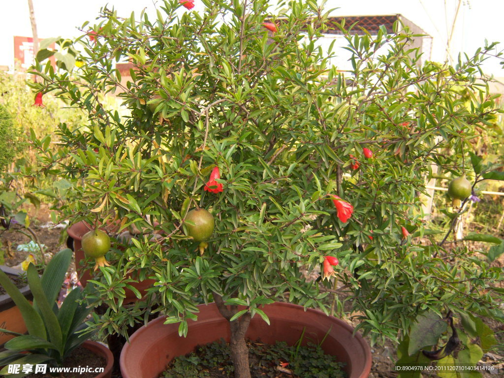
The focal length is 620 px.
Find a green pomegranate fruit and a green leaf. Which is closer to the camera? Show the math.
Green pomegranate fruit: at (96, 246), depth ≈ 97.2 cm
Green leaf: at (44, 308), depth ≈ 122.1 cm
Depths: 97.2 < 122.1
Closer to the camera: green pomegranate fruit
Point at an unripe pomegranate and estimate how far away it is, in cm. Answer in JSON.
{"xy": [200, 227], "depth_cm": 94.6}
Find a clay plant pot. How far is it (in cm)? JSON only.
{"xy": [85, 274], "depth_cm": 143.4}
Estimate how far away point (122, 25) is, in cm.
104.5
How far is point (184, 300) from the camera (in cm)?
103.4
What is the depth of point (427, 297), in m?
1.059
